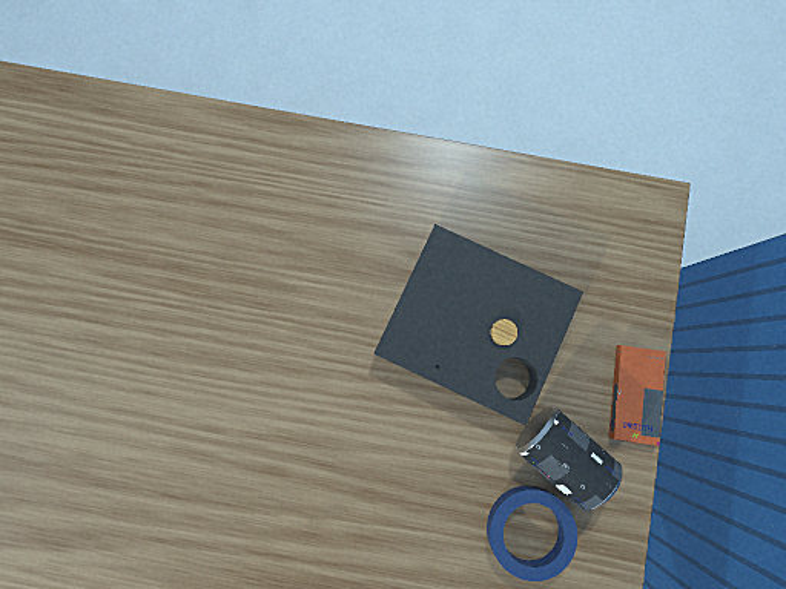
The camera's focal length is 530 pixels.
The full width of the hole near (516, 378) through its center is 5.4 centimeters.
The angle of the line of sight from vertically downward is 7 degrees.
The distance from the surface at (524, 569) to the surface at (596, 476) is 15.2 centimeters.
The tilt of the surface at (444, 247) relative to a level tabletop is 0 degrees.
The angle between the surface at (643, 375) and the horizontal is 0 degrees.
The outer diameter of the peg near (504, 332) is 3.3 centimeters.
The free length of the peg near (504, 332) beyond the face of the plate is 0.8 centimeters.
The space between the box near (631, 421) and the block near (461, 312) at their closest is 7.9 centimeters.
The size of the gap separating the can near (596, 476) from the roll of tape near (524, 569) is 1.0 centimeters.
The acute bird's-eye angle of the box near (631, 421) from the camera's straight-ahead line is 7 degrees.
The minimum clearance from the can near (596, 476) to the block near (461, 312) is 0.9 centimeters.
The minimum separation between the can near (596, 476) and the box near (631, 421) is 2.5 centimeters.
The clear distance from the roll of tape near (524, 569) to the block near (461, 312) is 8.0 centimeters.
